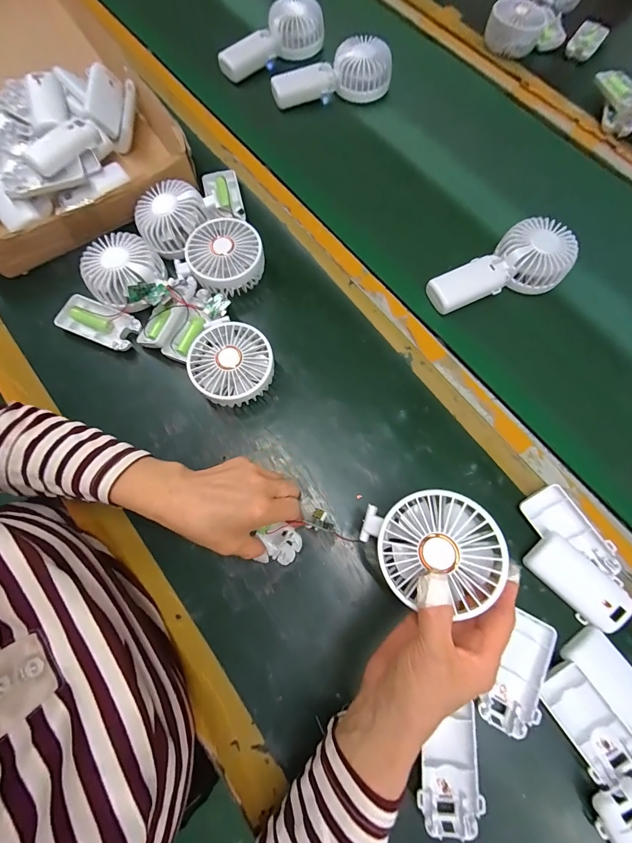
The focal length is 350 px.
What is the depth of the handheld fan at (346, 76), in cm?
51.5
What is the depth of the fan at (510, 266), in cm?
42.0
